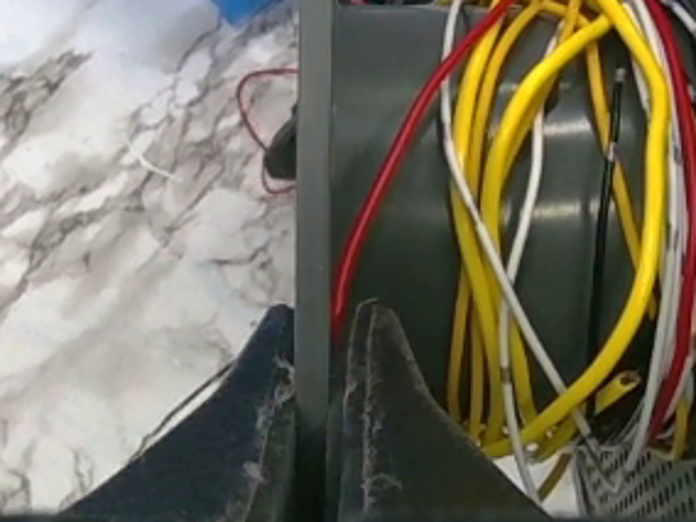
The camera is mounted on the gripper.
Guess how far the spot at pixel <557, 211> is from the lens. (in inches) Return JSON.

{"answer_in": 6.5}

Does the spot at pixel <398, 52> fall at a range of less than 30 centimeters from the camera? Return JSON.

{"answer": true}

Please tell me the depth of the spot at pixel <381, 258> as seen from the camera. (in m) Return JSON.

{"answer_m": 0.166}

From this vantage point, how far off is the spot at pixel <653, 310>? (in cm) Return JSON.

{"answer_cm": 15.6}

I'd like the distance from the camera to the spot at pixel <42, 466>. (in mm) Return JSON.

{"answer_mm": 477}

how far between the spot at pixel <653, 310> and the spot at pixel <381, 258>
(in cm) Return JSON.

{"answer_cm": 4.2}

